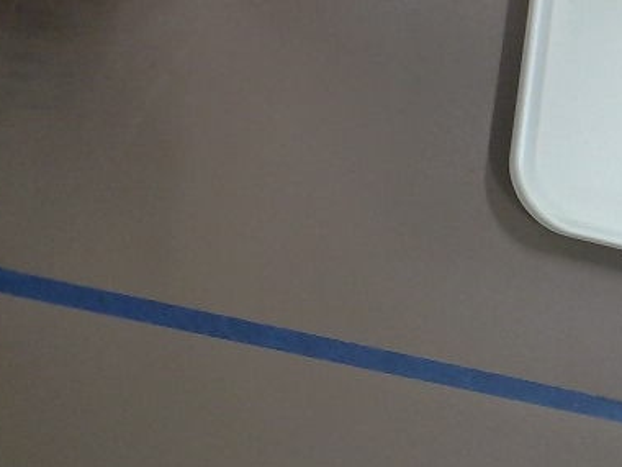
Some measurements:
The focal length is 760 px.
The spot at pixel 395,318 lies at roughly 34 cm from the camera.
Relative to the camera, the spot at pixel 351,461 sits at a depth of 33 cm.
Along the camera's viewing axis, the spot at pixel 313,284 is 34 cm out.
